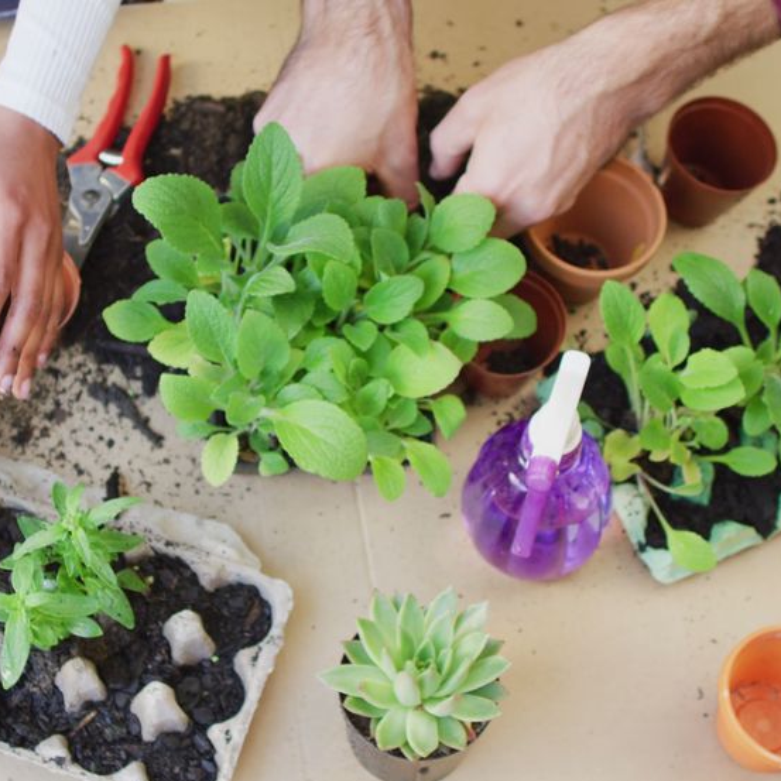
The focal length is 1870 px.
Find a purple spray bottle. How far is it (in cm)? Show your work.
Location: (538, 487)
Edges: (517, 576), (575, 350)
Span in the image = sqrt((575 - 517)**2 + (576 - 350)**2) = 233 px
Actual span ~ 12.0 cm
Distance from the camera = focal length * actual span / span in the image = 1870 * 12.0 / 233 = 96.3 cm
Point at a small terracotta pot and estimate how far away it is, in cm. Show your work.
Location: (603, 228)
Edges: (552, 284), (651, 182)
Span in the image = sqrt((651 - 552)**2 + (284 - 182)**2) = 142 px
Actual span ~ 8.3 cm
Distance from the camera = focal length * actual span / span in the image = 1870 * 8.3 / 142 = 109.3 cm
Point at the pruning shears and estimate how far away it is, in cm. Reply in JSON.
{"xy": [103, 170], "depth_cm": 109.1}
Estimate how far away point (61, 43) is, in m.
1.00
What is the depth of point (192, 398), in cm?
93.4
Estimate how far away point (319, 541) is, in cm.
103.0
